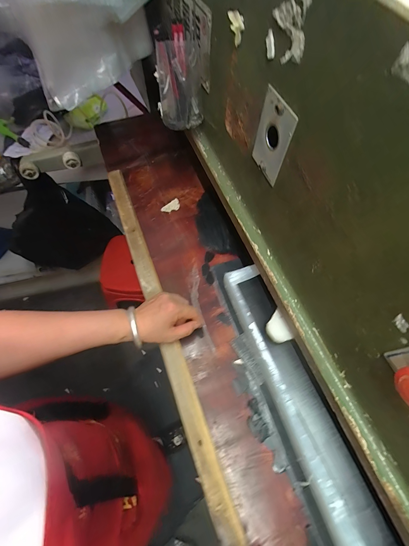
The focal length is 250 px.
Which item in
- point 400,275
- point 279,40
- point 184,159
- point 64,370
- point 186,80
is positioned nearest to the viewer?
point 400,275

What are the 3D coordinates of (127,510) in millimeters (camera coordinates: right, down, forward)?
(-137, 423, 453)

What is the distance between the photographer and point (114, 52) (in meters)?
0.45

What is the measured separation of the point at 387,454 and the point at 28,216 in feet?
3.34

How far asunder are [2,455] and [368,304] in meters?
0.32

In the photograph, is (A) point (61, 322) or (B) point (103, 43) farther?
(B) point (103, 43)

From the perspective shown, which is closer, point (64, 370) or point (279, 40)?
point (279, 40)

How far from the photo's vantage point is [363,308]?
0.24 metres

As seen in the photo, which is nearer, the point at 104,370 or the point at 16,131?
the point at 16,131

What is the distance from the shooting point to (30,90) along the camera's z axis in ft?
2.63

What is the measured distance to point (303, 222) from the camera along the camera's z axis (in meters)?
0.30

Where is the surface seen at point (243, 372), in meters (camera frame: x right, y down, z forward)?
(0.064, 0.165, 0.423)

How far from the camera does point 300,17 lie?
21.1 centimetres

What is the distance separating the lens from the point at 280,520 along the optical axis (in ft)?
1.13

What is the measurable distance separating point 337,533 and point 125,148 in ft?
2.65

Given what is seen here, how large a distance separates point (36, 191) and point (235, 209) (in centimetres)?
65.2

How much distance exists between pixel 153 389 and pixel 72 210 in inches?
32.55

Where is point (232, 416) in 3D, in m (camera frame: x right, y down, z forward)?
(0.045, 0.225, 0.399)

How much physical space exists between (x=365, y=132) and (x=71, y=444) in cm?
50.9

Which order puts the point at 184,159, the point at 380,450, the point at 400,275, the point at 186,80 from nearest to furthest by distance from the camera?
the point at 400,275, the point at 380,450, the point at 186,80, the point at 184,159

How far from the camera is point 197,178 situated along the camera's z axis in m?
0.62

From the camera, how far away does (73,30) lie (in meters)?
0.36

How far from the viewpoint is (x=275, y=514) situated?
34.7cm
